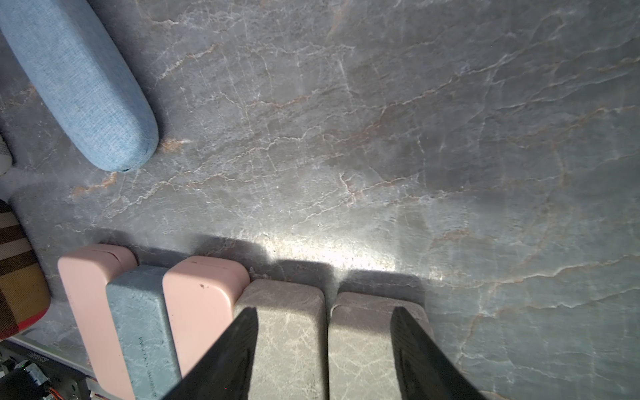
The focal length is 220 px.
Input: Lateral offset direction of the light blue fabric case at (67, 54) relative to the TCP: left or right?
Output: left
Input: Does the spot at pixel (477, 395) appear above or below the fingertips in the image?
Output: below
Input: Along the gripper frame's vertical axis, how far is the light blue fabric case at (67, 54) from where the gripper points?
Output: up by 9.9 cm
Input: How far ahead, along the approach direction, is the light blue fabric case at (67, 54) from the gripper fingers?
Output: about 10.5 cm
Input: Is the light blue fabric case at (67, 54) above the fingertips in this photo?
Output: yes
